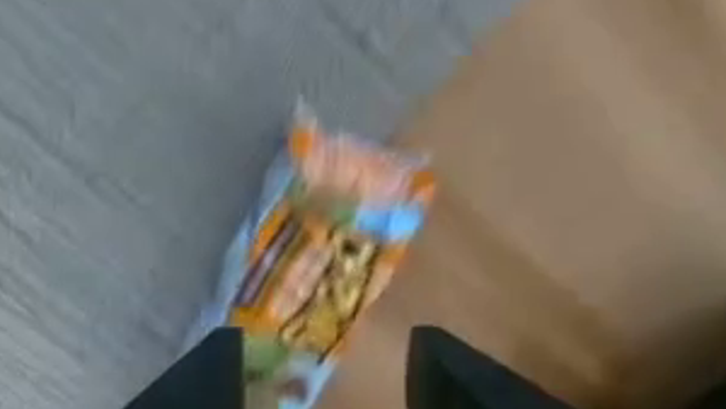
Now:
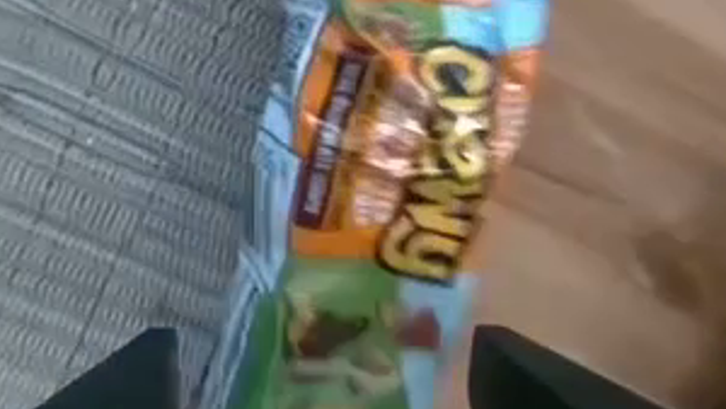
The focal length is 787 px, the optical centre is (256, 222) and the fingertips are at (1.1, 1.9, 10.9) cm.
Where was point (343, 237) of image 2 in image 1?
[260, 321]
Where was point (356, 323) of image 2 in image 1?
[255, 373]
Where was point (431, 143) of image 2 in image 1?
[327, 281]
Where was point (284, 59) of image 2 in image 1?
[254, 210]
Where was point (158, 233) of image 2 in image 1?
[154, 280]
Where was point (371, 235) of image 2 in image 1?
[276, 325]
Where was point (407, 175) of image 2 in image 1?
[307, 297]
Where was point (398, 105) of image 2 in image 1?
[310, 257]
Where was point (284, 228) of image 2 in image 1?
[228, 304]
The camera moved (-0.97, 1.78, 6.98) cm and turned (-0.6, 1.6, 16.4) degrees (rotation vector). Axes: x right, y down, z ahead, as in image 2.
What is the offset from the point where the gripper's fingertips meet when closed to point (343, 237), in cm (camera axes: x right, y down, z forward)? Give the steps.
Same point in image 1: (260, 321)
Lens distortion: small
Corrected for the turn = (260, 321) rotated by (0.6, -1.6, -16.4) degrees = (265, 311)
Shift in x = 265 - 343 = -78 px
Pixels from centre = 265 - 256 = 9 px
Depth = (focal length * move right - pixels from centre * move ahead) / shift = (787 * (-0.97) - 9 * 6.98) / (-78) = (-763.39 - 62.82) / (-78) = -826.21 / (-78) = 10.6 cm
Right of the camera = (x - centre x) * depth / focal length = (343 - 256) * 10.6 / 787 = 1.2 cm
Down from the camera = (y - centre y) * depth / focal length = (237 - 222) * 10.6 / 787 = 0.2 cm
From the fingertips = (right, down, depth) - fingertips = (1.2, 0.2, 10.6) - (1.1, 1.9, 10.9) = (0.1, -1.7, -0.3) cm
Between the fingers? maybe
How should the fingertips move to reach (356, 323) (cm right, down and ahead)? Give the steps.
Same point in image 1: (255, 373)
Lens distortion: small
Corrected for the turn = (255, 373) rotated by (0.6, -1.6, -16.4) degrees = (275, 362)
Shift in x = 275 - 356 = -81 px
Pixels from centre = 275 - 256 = 19 px
Depth = (focal length * move right - pixels from centre * move ahead) / shift = (787 * (-0.97) - 19 * 6.98) / (-81) = (-763.39 - 132.62) / (-81) = -896.01 / (-81) = 11.1 cm
Right of the camera = (x - centre x) * depth / focal length = (356 - 256) * 11.1 / 787 = 1.4 cm
Down from the camera = (y - centre y) * depth / focal length = (323 - 222) * 11.1 / 787 = 1.4 cm
From the fingertips = (right, down, depth) - fingertips = (1.4, 1.4, 11.1) - (1.1, 1.9, 10.9) = (0.3, -0.5, 0.2) cm
Between the fingers? yes
